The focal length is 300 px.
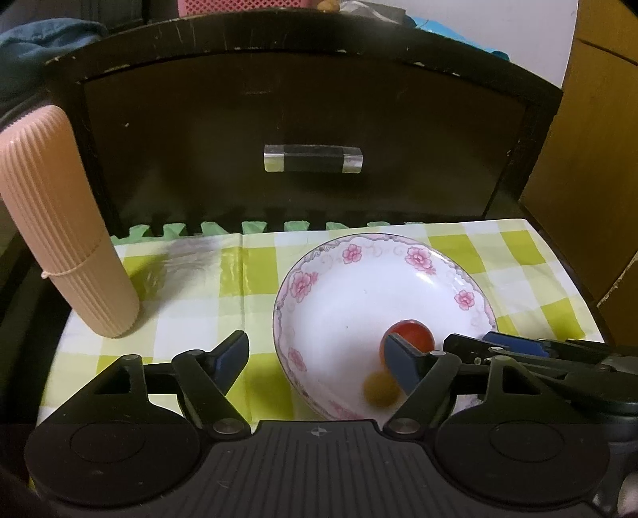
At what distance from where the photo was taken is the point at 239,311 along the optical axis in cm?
24.3

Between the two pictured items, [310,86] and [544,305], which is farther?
[544,305]

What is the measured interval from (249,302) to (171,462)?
20.7 centimetres

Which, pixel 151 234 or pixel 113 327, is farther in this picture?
pixel 151 234

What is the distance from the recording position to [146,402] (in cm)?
6.4

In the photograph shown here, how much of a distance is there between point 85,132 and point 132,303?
0.593ft

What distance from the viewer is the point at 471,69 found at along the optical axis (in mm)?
199

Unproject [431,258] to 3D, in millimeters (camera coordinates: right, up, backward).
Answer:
(105, 11, -262)

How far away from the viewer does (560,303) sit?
0.263m

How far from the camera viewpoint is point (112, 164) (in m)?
0.238

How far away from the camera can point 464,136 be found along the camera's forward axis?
0.255m

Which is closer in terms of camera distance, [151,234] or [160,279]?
[160,279]

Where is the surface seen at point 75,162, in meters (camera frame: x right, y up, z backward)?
(-0.139, 0.062, -0.120)

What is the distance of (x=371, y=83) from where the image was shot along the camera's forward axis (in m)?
0.216

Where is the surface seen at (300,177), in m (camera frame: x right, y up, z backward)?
(-0.018, 0.090, -0.282)

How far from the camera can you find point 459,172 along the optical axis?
0.945ft

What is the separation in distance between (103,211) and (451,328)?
0.383m

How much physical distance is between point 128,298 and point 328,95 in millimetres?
236

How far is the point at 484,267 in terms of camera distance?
0.962ft

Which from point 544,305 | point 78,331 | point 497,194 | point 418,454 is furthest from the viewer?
point 497,194

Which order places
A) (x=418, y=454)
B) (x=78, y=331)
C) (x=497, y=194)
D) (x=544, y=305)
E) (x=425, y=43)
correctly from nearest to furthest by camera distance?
(x=418, y=454)
(x=425, y=43)
(x=78, y=331)
(x=544, y=305)
(x=497, y=194)

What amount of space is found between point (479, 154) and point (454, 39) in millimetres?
131

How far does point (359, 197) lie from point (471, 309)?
0.159 meters
